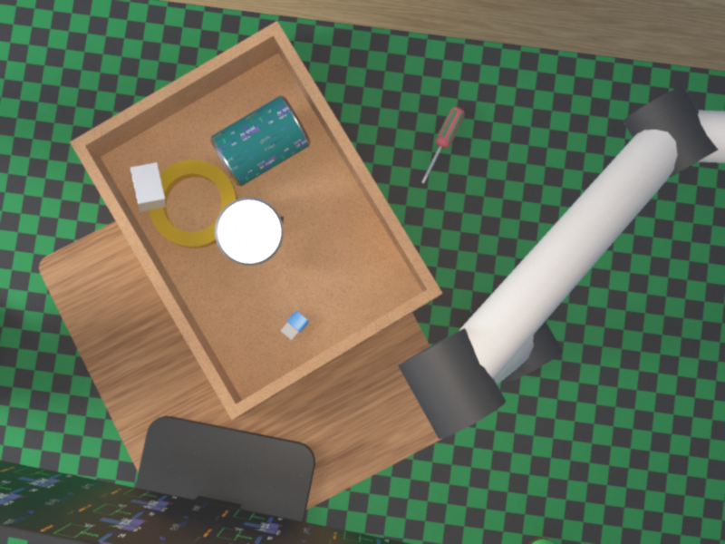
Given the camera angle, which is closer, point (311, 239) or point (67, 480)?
point (67, 480)

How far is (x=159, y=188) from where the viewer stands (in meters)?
1.249

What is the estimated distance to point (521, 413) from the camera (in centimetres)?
129.5

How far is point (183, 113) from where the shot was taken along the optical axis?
4.354ft

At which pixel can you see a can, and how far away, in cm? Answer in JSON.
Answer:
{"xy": [260, 140], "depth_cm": 124.9}

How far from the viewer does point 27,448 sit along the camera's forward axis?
1.294 metres

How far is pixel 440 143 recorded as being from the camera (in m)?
1.307

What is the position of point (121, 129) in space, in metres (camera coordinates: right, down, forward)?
(-0.304, -0.180, 1.270)

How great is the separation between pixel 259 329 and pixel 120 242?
0.216 metres

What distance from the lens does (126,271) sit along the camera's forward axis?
1.313 meters

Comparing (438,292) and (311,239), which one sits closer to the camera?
(438,292)

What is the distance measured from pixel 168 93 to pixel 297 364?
37.9 cm

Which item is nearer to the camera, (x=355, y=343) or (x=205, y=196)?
(x=355, y=343)

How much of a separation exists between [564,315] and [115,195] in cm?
59.4

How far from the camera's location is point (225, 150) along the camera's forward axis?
1.248m

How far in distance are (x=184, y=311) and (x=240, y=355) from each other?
0.098 meters

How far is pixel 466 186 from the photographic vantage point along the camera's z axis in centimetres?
132.0

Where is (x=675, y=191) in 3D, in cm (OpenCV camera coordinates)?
(41.1, -10.5, 131.9)
